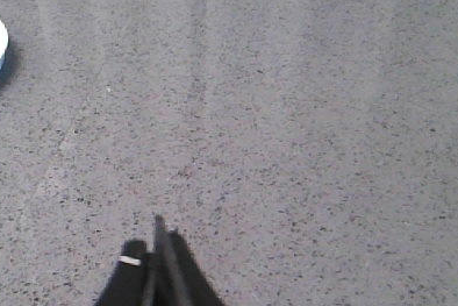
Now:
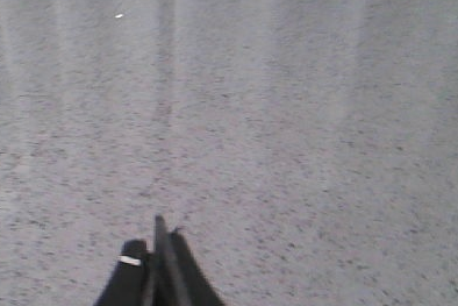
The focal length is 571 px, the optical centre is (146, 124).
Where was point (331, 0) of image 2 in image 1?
out of view
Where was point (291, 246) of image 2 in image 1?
[322, 229]
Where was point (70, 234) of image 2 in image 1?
[115, 213]
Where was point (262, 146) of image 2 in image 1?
[296, 125]
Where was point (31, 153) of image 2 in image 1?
[75, 129]
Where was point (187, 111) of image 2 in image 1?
[223, 87]
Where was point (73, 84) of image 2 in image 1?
[112, 58]
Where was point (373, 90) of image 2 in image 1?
[409, 66]
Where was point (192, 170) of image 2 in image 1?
[228, 150]
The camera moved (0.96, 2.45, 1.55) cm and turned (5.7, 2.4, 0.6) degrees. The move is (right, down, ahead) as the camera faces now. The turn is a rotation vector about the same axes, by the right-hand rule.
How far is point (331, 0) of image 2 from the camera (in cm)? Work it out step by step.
Match in image 1: out of view, so can't triangulate
Estimated depth ≈ 61.4 cm
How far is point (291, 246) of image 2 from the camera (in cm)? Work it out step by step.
Match in image 1: (322, 229)
Lens distortion: small
Without the rotation = (322, 229) rotated by (-5.7, -2.4, -0.6) degrees = (301, 286)
Disparity in y = 286 − 246 = 40 px
Pixels from centre = 286 − 124 = 162 px
Depth = (focal length × move down − pixels from centre × move ahead) / disparity = (571 × 2.45 − 162 × 1.55) / 40 = (1398.95 − 251.1) / 40 = 1147.85 / 40 = 28.7 cm
